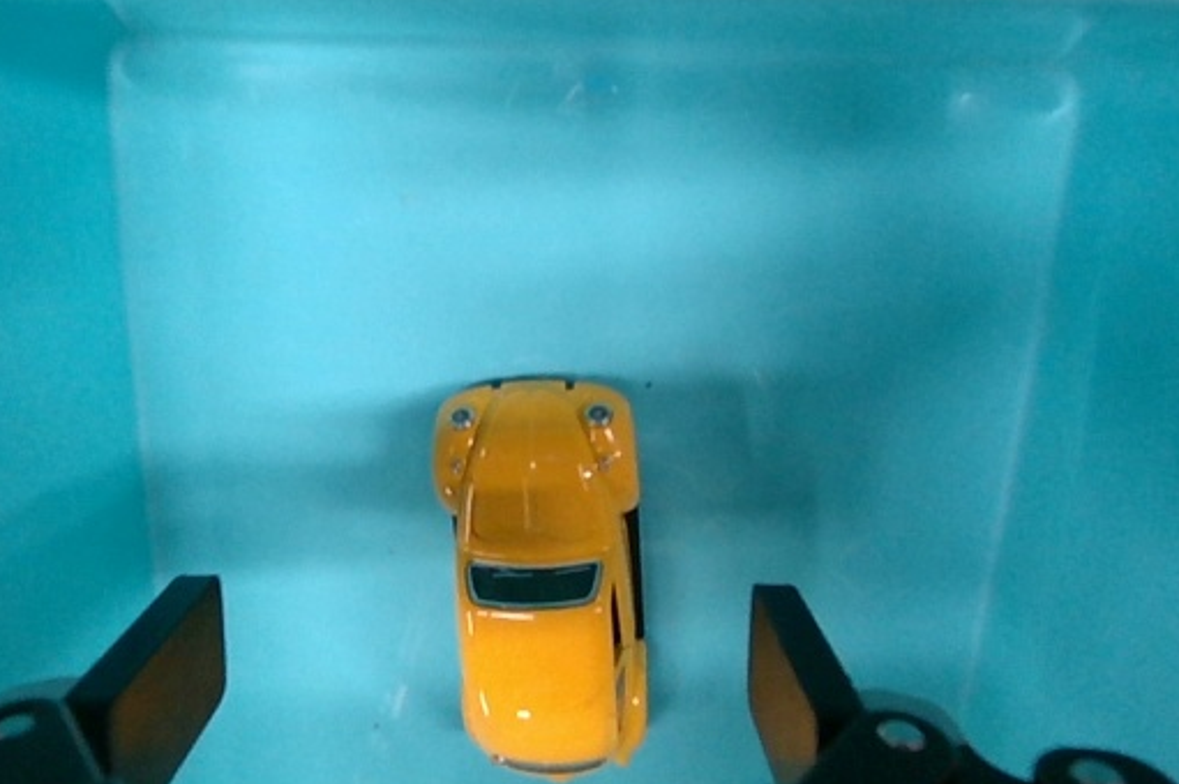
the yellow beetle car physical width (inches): 1.7
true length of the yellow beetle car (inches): 3.7
